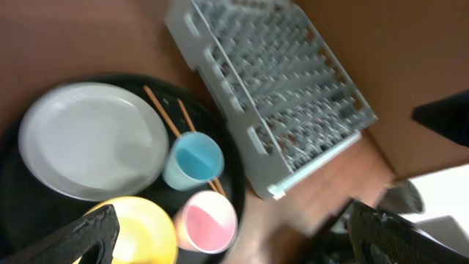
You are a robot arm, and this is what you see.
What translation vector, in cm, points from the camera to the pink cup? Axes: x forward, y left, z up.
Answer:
[34.9, 4.2, -12.9]
